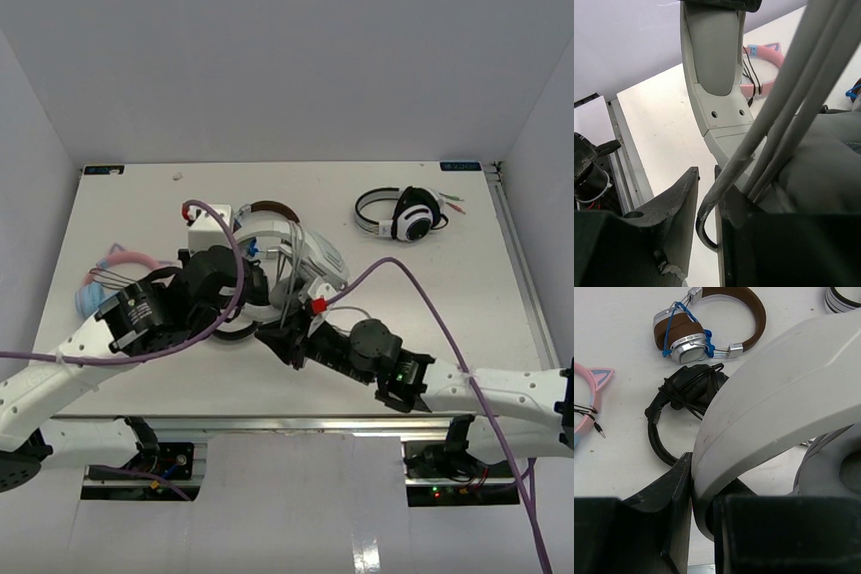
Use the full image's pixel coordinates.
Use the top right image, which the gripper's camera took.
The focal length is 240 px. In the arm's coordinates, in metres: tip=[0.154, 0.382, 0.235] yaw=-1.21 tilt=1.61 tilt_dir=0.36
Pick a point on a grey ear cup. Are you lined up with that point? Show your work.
Grey ear cup: pixel (847, 162)
Spot straight below the gripper: (743, 265)
Error right in the image ≈ 0.064 m
Error up in the image ≈ -0.035 m (as if seen from straight overhead; perspective puts the point's pixel above the landing spot)
Image right, in the arm's axes = (cos(yaw), sin(yaw)) = (cos(-1.21), sin(-1.21)) = (0.353, -0.936)
Image up, in the arm's axes = (-sin(yaw), cos(yaw)) = (0.936, 0.353)
Move = error right × image right + error up × image up = 0.064 × (0.353, -0.936) + (-0.035) × (0.936, 0.353) = (-0.010, -0.072) m
Goal = tip + move = (0.154, 0.382) + (-0.010, -0.072) = (0.144, 0.310) m
Distance to move = √((-0.010)² + (-0.072)²) = 0.073 m
Lined up (within 0.02 m)? 0.073 ≥ 0.02, so no
